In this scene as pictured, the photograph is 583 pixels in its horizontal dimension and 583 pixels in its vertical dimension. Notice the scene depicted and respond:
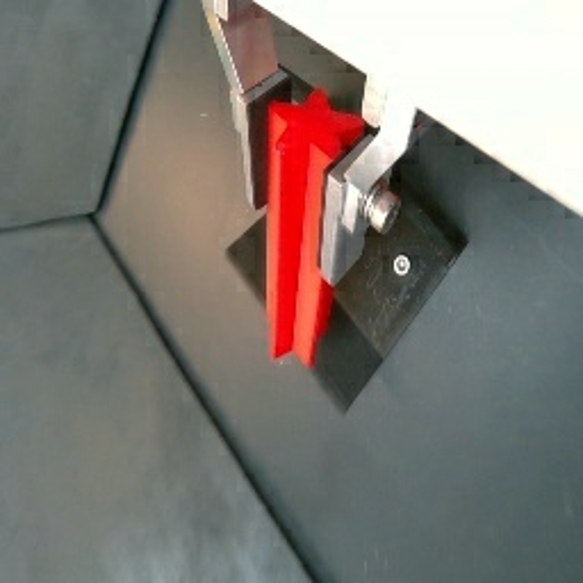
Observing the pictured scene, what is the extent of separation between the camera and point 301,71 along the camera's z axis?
10.02 inches

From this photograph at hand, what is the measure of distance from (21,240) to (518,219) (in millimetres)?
456

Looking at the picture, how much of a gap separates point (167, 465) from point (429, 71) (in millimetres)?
316

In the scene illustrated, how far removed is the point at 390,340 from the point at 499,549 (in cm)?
12.0

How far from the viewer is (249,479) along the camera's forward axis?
12.37 inches

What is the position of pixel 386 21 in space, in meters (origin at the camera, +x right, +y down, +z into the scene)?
(0.019, -0.038, 0.067)

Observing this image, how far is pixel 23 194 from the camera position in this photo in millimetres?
371

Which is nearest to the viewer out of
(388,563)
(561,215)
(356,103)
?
(561,215)

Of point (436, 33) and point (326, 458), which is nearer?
point (436, 33)

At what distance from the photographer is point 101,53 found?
31.7 cm

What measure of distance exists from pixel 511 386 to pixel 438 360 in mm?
42

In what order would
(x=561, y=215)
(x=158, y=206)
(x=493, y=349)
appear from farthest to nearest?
1. (x=158, y=206)
2. (x=493, y=349)
3. (x=561, y=215)

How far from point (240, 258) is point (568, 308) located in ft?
0.658

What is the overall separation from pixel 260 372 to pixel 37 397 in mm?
214

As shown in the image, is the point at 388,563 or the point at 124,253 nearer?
the point at 388,563

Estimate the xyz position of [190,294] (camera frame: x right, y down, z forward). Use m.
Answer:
(-0.089, 0.002, 0.335)

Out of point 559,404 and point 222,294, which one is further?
point 222,294

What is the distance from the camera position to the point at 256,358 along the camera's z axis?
304mm

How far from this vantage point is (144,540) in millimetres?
294

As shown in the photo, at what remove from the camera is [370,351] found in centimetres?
24.2

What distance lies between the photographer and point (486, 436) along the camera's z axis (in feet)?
0.725

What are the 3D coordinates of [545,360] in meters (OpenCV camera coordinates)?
(0.149, 0.030, 0.201)

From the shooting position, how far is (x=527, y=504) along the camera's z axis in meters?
0.214
